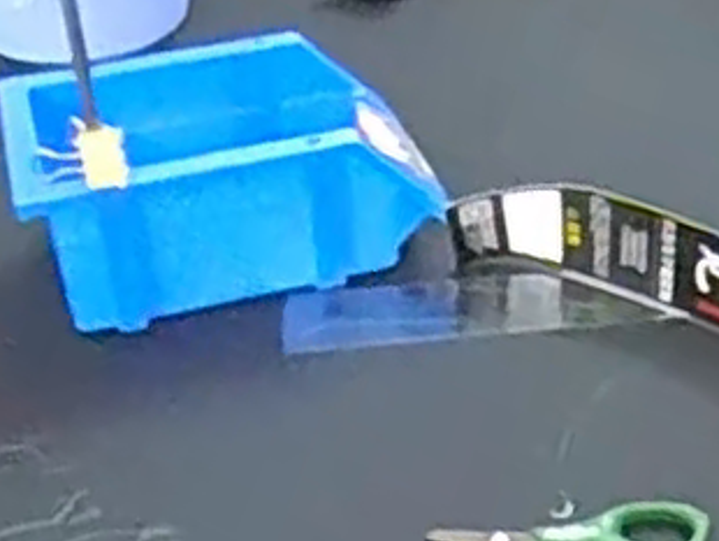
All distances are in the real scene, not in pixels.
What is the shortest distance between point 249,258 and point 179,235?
3.6 centimetres

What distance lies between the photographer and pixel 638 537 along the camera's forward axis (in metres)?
0.507

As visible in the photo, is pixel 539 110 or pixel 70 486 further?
pixel 539 110

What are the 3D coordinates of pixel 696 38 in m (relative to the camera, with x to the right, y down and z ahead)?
(0.209, -0.144, 0.882)

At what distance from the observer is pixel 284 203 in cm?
63.4

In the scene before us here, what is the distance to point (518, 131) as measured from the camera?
2.784 ft

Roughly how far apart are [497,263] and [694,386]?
120 mm

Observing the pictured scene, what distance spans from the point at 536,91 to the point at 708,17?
0.128 meters

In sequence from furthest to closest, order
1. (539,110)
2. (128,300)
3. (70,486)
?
1. (539,110)
2. (128,300)
3. (70,486)

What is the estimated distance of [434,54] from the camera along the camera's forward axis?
89.7 centimetres

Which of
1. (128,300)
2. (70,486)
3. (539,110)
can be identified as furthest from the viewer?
(539,110)

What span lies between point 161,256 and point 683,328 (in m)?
0.228

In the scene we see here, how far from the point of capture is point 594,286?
2.145ft

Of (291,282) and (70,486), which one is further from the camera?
(291,282)

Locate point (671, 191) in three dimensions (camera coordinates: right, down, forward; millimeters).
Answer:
(182, -46, 832)

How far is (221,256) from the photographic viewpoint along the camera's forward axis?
638 mm

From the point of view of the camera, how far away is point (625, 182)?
2.737 feet

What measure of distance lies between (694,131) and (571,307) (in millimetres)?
233

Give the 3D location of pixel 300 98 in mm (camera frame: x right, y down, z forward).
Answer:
(-29, -85, 724)

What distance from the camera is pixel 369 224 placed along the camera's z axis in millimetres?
656

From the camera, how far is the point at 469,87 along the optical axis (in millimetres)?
872

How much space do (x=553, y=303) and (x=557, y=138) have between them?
20.7 centimetres
